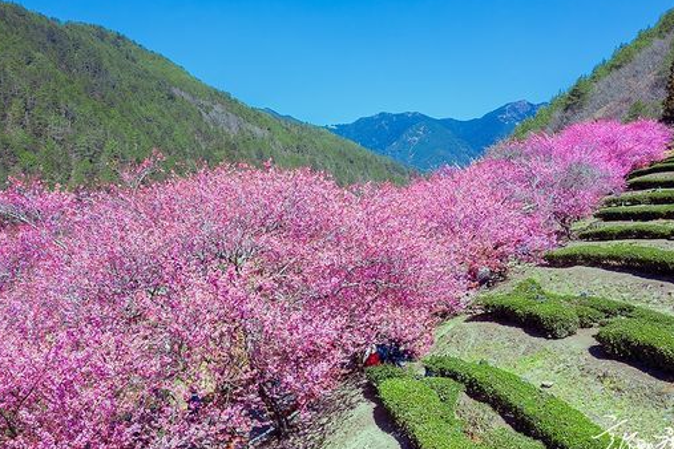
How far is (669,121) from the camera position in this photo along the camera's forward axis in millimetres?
51603

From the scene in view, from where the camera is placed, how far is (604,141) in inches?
1426

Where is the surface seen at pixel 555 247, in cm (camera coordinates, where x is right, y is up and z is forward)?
(961, -103, 2306)

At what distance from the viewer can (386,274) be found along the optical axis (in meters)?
14.2

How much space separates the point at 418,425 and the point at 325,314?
11.1 ft

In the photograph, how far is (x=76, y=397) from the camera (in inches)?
321

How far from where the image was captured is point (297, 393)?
11.4m

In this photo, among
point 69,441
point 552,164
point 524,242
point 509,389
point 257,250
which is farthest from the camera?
point 552,164

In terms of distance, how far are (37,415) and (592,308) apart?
41.2 ft

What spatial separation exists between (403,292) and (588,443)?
694cm

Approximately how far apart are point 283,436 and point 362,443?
2.64 meters

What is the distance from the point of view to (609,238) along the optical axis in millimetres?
21339

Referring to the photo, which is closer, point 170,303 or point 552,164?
point 170,303

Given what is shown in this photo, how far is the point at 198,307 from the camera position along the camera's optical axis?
9880mm

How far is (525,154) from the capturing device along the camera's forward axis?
3773 centimetres

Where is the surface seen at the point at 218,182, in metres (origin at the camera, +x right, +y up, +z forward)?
(-4.56, 1.61, 19.61)

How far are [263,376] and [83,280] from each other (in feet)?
17.0

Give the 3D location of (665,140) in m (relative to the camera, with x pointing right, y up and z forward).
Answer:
(25.66, 6.60, 41.27)

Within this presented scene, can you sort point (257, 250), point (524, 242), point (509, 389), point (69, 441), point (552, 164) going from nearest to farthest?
point (69, 441) → point (509, 389) → point (257, 250) → point (524, 242) → point (552, 164)

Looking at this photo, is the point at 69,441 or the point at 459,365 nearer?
the point at 69,441

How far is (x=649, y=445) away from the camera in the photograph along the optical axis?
8.05m

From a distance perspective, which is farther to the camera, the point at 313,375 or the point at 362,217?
the point at 362,217

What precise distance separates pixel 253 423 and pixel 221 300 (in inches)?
103
